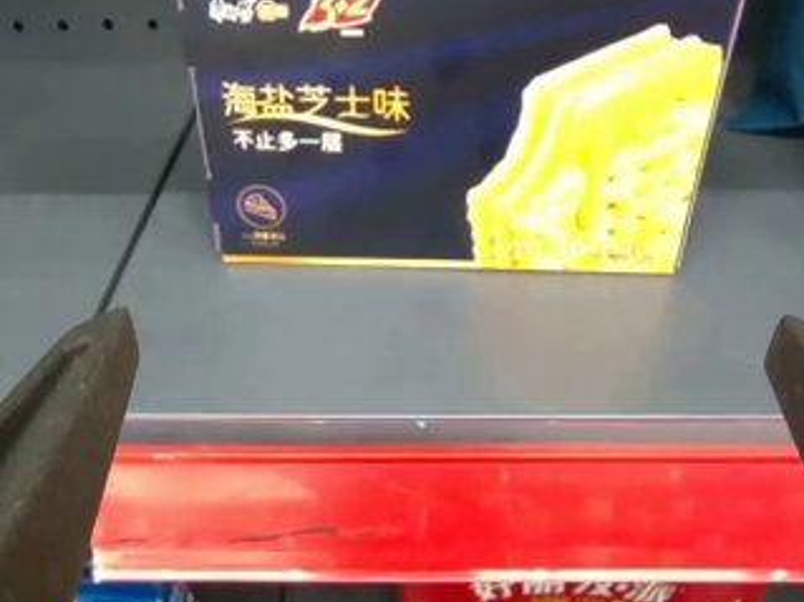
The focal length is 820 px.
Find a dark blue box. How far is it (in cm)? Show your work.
Position in the image: (465, 86)
Edge pixels: (193, 86), (720, 101)
Size in the image = √((720 − 193)² + (101 − 86)²) = 527 px
Physical size ≈ 18.2 cm
Distance = focal length × physical size / size in the image = 820 × 18.2 / 527 = 28.3 cm
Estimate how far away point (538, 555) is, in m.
0.252
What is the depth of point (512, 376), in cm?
26.7
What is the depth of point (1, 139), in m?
0.391
